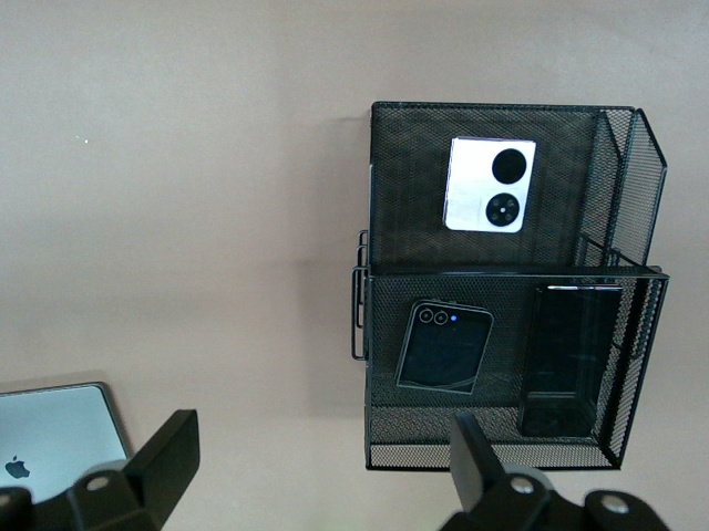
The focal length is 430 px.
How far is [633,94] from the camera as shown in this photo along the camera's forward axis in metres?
0.443

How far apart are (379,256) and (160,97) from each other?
290 mm

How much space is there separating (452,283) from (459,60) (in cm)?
23.8

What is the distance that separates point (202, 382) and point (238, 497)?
0.195m

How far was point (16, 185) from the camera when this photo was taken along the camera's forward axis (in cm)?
47.3

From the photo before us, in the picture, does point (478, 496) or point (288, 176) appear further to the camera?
point (288, 176)

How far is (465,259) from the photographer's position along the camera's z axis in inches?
19.68

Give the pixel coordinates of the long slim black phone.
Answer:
(569, 360)

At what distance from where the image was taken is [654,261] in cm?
50.0

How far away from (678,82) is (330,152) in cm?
36.8

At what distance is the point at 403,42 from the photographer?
0.430 m

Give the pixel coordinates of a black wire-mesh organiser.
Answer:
(377,199)

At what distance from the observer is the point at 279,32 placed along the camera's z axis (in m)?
0.427

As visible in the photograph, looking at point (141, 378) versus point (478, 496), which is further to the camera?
point (141, 378)

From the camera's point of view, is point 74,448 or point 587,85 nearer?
point 587,85

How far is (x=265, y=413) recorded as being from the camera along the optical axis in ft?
1.858

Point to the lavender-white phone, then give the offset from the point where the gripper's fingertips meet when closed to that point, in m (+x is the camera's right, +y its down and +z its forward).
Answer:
(491, 185), offset (0.132, -0.134, 0.222)

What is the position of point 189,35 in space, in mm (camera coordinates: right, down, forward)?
(-169, -234, 428)

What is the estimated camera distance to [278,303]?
20.39 inches

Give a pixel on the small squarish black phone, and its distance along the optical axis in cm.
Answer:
[444, 347], 37.8 cm

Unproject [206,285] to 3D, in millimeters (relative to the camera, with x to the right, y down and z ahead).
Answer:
(-180, 22, 511)
